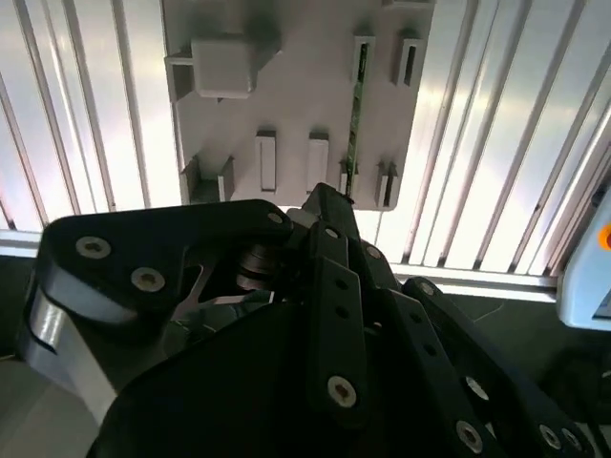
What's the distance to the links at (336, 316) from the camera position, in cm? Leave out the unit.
8.3
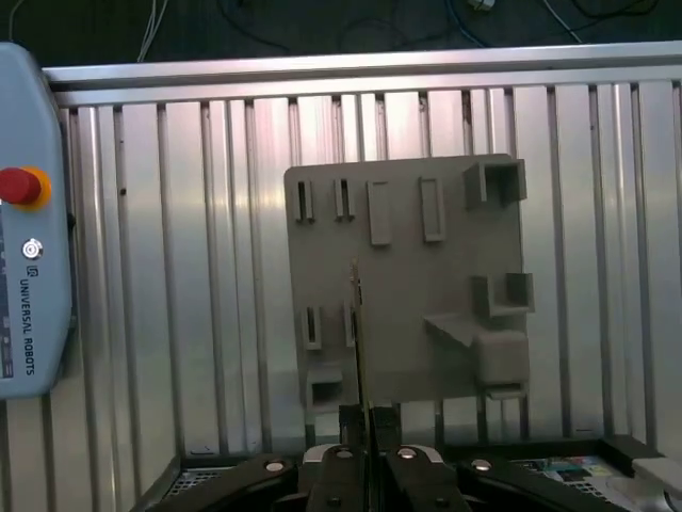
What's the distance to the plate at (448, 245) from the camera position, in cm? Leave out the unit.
37.7
